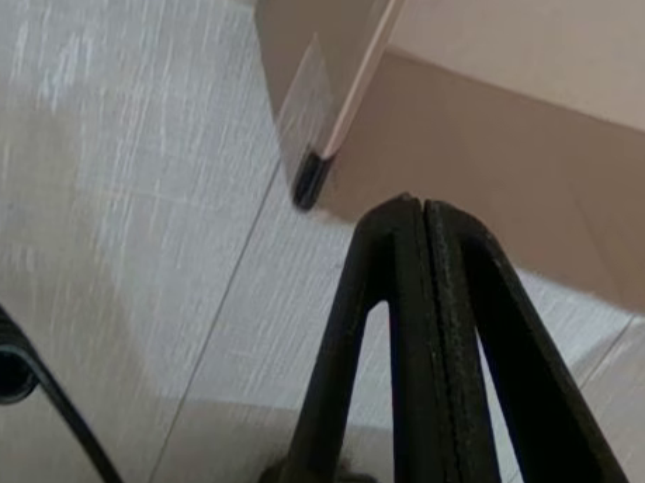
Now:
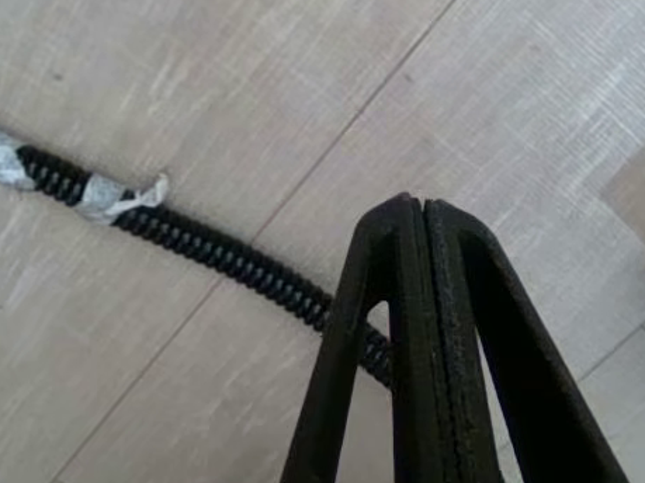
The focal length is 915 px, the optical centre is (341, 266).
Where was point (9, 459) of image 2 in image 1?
out of view
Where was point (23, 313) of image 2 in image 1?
out of view
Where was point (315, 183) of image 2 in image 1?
out of view
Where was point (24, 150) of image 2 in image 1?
out of view
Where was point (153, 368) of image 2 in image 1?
out of view
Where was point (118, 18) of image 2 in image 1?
out of view
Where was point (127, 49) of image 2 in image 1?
out of view
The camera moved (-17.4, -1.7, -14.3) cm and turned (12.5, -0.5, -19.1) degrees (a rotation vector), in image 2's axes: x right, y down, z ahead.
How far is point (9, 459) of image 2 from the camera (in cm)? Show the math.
Match in image 1: out of view, so can't triangulate
Depth ~ 58.0 cm
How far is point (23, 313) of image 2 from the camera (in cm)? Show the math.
Match in image 1: out of view, so can't triangulate
Depth ~ 52.7 cm
